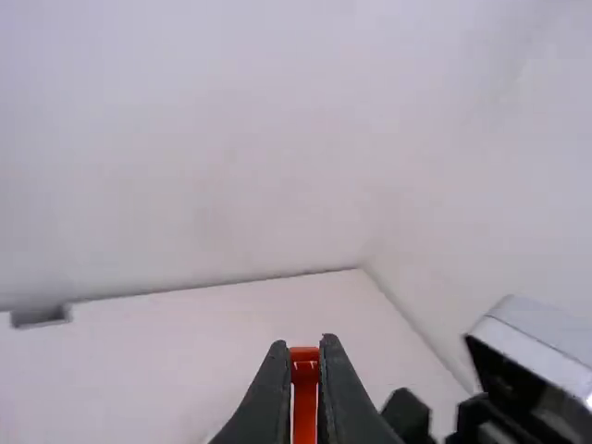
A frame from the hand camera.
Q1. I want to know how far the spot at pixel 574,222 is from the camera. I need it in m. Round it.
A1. Looks like 0.74m.

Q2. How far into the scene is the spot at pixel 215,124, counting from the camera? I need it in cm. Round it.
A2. I'd estimate 48cm.

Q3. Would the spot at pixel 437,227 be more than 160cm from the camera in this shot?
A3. no

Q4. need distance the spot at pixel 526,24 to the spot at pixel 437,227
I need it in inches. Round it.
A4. Around 19in.

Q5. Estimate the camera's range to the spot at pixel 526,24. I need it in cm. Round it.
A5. About 73cm.

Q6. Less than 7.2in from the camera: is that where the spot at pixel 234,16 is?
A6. no

